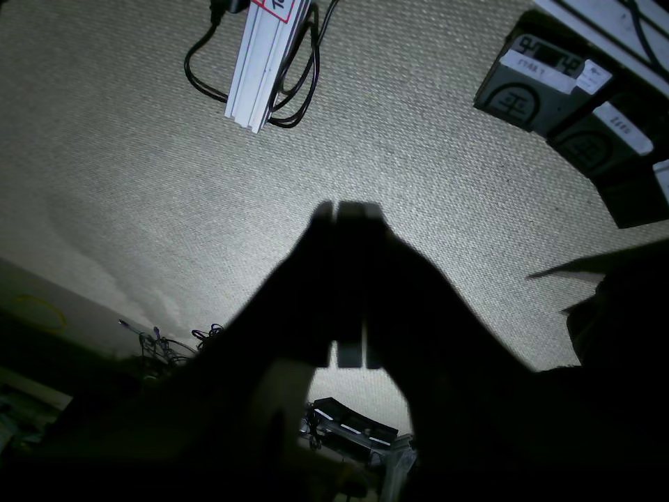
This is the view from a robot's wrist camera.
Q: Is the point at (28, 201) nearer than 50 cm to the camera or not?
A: no
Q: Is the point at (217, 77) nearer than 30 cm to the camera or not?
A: no
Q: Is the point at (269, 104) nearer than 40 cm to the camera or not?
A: no
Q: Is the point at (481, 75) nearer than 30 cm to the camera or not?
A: no
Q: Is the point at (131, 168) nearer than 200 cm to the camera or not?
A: yes
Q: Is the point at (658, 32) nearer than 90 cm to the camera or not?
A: yes
